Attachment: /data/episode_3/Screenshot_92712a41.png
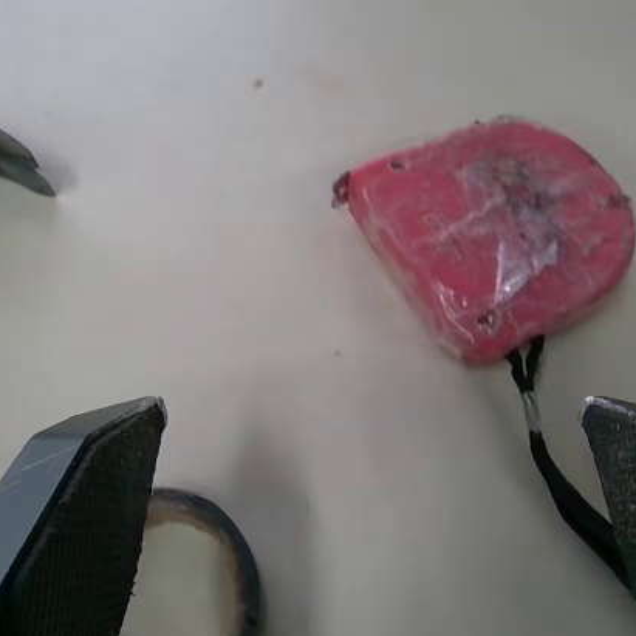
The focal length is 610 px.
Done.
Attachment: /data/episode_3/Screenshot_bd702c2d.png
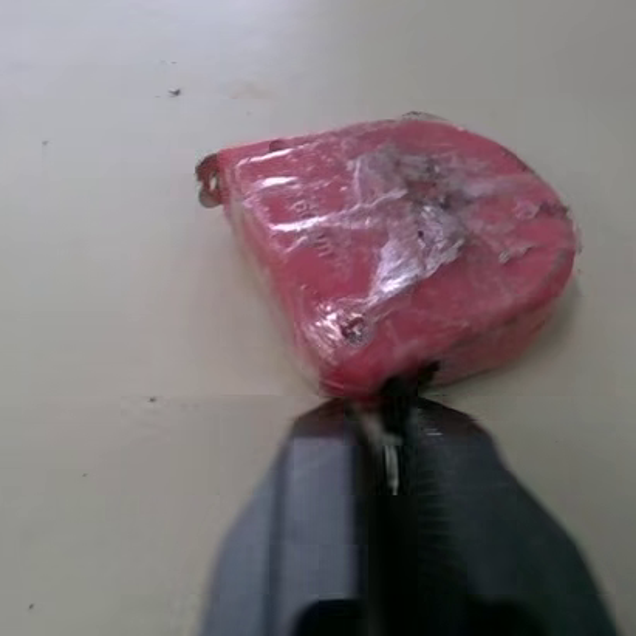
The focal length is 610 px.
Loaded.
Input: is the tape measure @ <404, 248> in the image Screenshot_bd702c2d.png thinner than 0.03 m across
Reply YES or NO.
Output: NO
